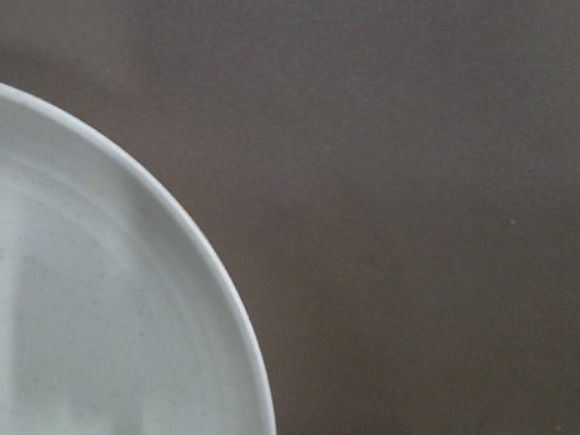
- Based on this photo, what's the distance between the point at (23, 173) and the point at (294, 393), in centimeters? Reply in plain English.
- The distance of the point at (23, 173) from the point at (294, 393) is about 10.2cm.
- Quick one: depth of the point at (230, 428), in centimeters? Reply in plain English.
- The distance between the lens and the point at (230, 428) is 15.9cm.
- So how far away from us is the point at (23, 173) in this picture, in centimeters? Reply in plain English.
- Seen from the camera, the point at (23, 173) lies at a depth of 15.9cm.
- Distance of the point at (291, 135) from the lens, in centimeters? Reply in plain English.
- The camera is separated from the point at (291, 135) by 16.9cm.
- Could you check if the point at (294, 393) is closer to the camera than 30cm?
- yes
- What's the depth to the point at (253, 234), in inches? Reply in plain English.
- The range from the camera to the point at (253, 234) is 6.7in.
